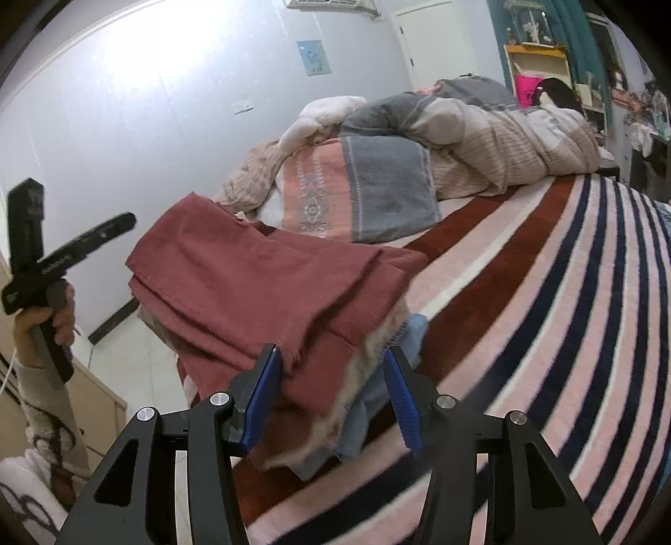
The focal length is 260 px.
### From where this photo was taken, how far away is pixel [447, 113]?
Maybe 458 mm.

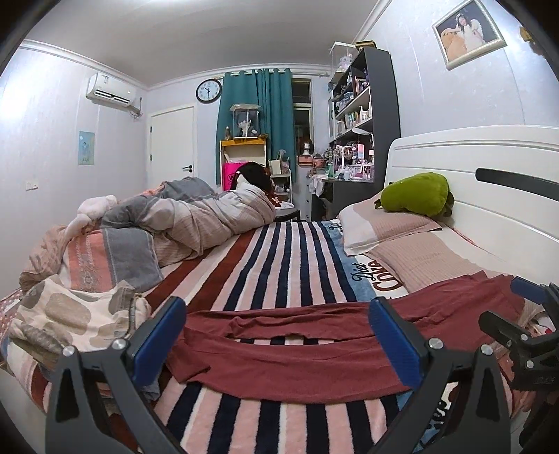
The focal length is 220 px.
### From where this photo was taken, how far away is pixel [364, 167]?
Maybe 1871 mm.

